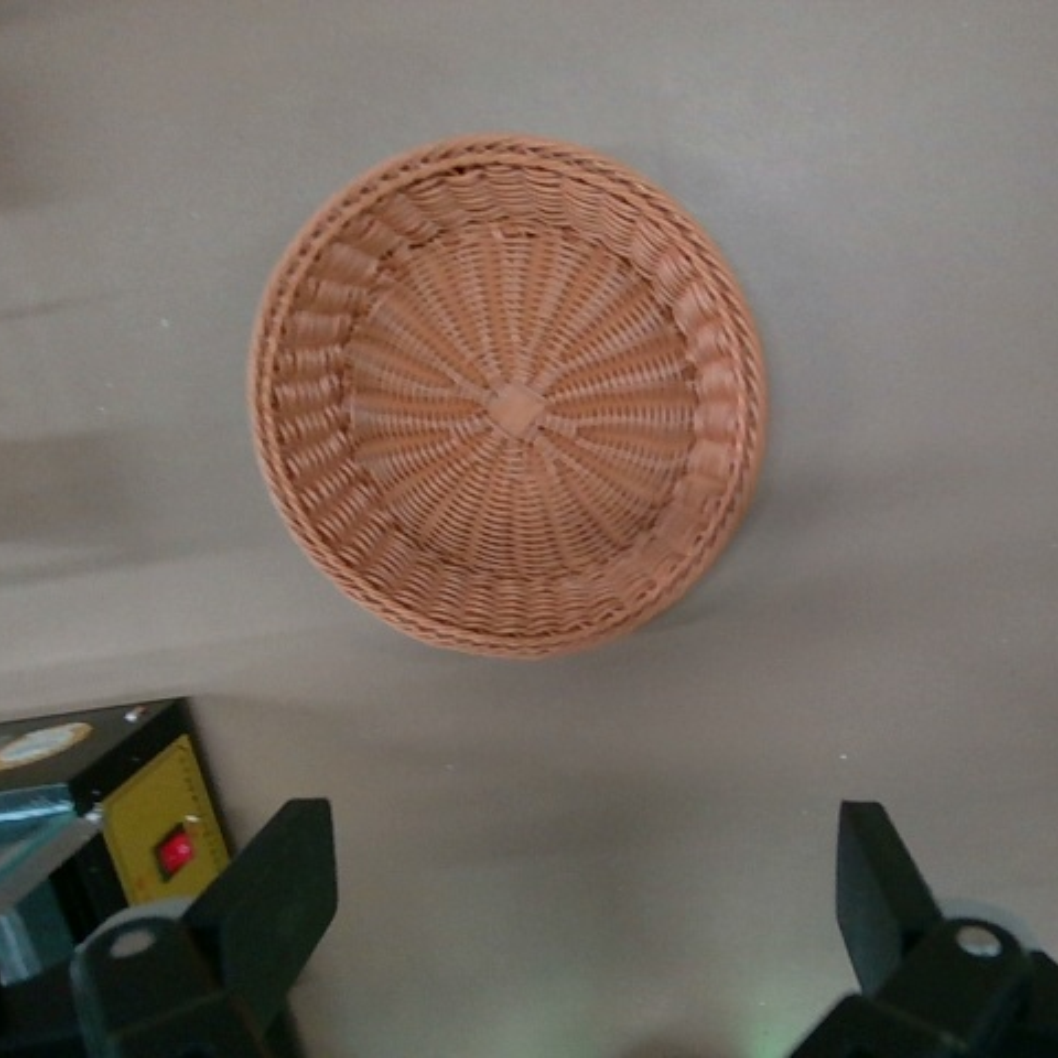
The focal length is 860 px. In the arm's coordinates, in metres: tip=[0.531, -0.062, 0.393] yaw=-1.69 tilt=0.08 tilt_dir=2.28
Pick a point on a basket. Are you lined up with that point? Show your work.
Basket: at (512, 397)
Spot straight below the gripper: (664, 490)
Error right in the image ≈ -0.091 m
Error up in the image ≈ 0.058 m
Image right, in the arm's axes = (cos(yaw), sin(yaw)) = (cos(-1.69), sin(-1.69)) = (-0.119, -0.993)
Image up, in the arm's axes = (-sin(yaw), cos(yaw)) = (0.993, -0.119)
Move = error right × image right + error up × image up = -0.091 × (-0.119, -0.993) + 0.058 × (0.993, -0.119) = (0.068, 0.083) m
Goal = tip + move = (0.531, -0.062) + (0.068, 0.083) = (0.599, 0.021) m
Length of the move = √(0.068² + 0.083²) = 0.107 m
Lined up (within 0.02 m)? 0.107 ≥ 0.02, so no
